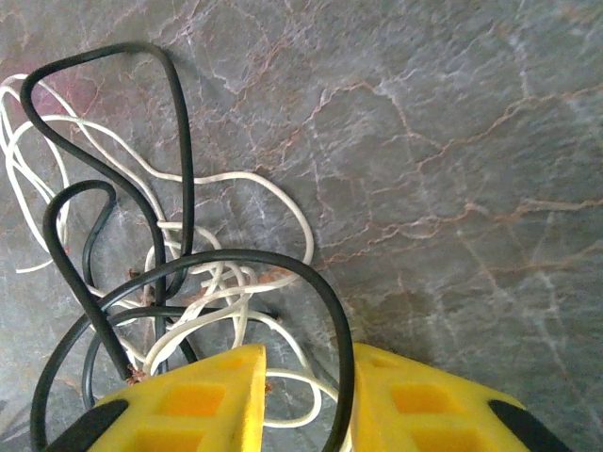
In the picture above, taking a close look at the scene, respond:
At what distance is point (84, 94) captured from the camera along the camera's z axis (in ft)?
0.521

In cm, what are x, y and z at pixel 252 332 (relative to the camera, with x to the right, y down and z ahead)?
(-1.6, 3.4, 11.4)

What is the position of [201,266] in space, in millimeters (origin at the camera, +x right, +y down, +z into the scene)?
(-33, 14, 117)

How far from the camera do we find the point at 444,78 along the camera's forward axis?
2.99 inches

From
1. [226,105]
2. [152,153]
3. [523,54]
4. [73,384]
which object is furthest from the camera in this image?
[73,384]

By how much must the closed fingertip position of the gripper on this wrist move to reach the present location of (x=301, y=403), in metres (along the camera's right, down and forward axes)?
(-0.002, 0.017, 0.012)

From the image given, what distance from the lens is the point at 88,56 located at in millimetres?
145

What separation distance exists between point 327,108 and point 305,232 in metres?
0.032

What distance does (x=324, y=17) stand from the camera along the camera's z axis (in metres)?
0.090

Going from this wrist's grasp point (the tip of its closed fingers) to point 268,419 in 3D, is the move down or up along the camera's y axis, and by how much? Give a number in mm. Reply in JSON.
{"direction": "down", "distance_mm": 25}

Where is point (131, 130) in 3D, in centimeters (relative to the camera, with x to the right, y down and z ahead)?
(-6.7, -3.6, 14.1)

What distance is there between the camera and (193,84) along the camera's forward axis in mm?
119

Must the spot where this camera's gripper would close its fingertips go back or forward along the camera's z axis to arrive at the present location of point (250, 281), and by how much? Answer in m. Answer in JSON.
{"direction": "forward", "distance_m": 0.020}

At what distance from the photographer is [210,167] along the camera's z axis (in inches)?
4.64

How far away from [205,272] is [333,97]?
2.77 inches

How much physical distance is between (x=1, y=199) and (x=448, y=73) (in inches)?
10.54

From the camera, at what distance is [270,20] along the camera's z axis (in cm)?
10.0

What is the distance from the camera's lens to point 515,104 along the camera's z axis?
0.227 ft

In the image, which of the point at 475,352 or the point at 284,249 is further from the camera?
the point at 284,249

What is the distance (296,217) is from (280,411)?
0.059 metres

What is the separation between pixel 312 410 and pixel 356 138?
0.240 feet

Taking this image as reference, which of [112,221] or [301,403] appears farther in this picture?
[112,221]

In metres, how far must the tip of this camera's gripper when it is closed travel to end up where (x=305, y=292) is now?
0.018

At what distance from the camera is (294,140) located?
98 millimetres

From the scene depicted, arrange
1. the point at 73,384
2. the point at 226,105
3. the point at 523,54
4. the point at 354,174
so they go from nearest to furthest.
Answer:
the point at 523,54, the point at 354,174, the point at 226,105, the point at 73,384

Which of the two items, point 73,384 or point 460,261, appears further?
point 73,384

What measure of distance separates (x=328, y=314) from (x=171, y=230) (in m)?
0.068
